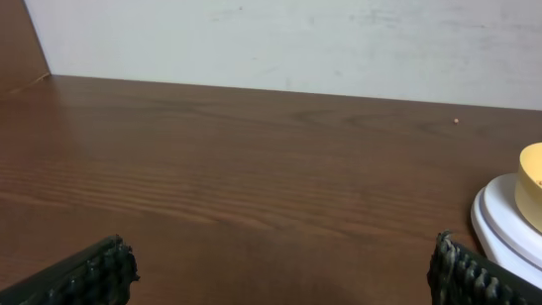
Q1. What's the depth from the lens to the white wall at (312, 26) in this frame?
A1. I'd say 543 mm.

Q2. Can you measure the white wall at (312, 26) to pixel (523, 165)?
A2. Roughly 380 mm.

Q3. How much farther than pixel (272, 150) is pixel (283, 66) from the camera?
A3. by 147 mm

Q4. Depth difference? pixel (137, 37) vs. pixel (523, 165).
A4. Pixel (137, 37) is farther by 315 mm.

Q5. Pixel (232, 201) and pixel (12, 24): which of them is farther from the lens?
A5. The farther one is pixel (12, 24).

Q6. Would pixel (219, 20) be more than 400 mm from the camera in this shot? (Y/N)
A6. Y

